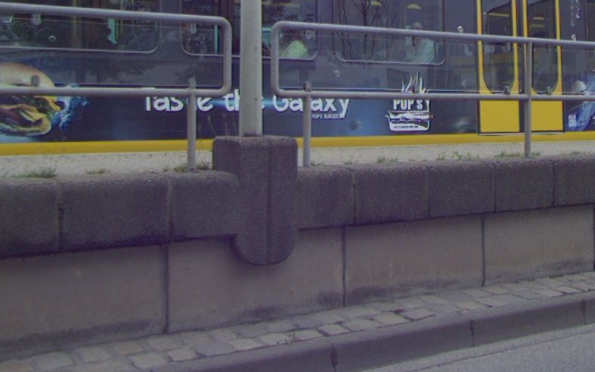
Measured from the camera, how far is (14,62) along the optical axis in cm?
612

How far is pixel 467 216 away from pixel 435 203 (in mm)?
395

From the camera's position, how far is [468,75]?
8.59 m

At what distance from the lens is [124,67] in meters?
6.56

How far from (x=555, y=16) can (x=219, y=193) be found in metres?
6.56

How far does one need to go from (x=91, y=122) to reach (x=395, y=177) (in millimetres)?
2929

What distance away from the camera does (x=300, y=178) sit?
457 cm

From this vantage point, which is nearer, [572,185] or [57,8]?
[57,8]

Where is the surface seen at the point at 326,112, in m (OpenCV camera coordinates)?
(0.31, -0.73, 7.68)

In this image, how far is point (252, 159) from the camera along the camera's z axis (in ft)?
14.4

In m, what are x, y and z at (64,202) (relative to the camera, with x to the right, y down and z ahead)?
(-1.18, 0.07, 3.85)

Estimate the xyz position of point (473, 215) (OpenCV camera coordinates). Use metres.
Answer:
(1.26, 0.20, 5.39)

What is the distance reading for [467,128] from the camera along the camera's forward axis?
28.2 ft

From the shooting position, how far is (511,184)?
544 centimetres

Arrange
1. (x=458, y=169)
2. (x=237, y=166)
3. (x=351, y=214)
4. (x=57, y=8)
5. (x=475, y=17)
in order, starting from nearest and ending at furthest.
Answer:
(x=57, y=8), (x=237, y=166), (x=351, y=214), (x=458, y=169), (x=475, y=17)

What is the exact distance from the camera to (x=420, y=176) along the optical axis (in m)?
5.01

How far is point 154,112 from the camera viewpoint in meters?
6.74

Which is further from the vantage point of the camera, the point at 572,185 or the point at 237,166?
the point at 572,185

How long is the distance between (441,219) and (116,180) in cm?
235

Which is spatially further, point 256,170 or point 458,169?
point 458,169

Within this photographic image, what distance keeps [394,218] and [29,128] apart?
10.4ft

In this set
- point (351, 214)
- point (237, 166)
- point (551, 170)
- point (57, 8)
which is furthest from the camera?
point (551, 170)

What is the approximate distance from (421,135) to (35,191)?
17.3 ft
